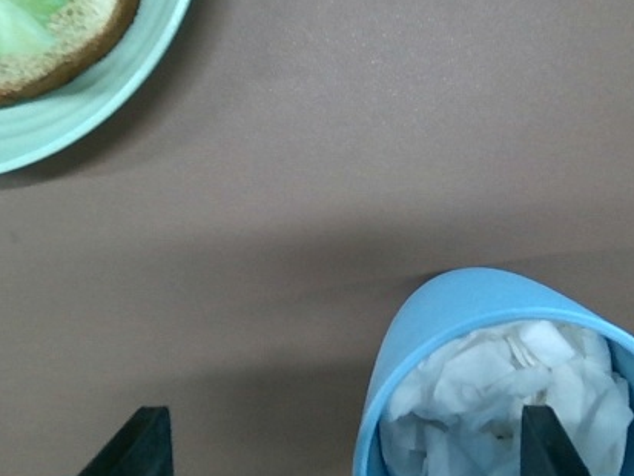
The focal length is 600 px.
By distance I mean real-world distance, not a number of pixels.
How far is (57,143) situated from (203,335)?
0.090m

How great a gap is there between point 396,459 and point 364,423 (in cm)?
3.4

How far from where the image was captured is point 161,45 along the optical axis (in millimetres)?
201

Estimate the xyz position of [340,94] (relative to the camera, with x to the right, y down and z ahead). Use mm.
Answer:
(9, -55, 226)

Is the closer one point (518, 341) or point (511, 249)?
point (518, 341)

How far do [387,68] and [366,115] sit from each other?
0.020 meters

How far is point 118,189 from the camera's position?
240 millimetres

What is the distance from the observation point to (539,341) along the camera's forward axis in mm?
151

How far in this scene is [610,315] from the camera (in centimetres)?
22.6

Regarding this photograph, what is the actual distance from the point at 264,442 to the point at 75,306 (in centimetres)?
9.2

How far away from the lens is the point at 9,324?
25.2 cm

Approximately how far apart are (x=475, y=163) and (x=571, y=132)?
39mm

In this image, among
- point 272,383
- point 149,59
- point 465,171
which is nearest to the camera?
point 149,59

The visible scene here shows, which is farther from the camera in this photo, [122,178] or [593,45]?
[122,178]

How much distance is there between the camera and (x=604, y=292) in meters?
0.225

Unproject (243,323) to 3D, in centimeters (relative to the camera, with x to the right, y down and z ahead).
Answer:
(-2.8, 3.3, 24.2)

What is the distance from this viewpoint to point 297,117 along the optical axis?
0.750ft

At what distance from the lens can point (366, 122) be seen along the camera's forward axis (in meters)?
0.226

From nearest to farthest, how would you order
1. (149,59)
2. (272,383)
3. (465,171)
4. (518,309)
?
(518,309) → (149,59) → (465,171) → (272,383)

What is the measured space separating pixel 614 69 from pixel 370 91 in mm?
95

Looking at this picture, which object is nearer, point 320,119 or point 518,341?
point 518,341

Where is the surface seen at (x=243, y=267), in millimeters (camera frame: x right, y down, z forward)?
(-28, 11, 239)

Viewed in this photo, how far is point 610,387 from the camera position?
15.1cm
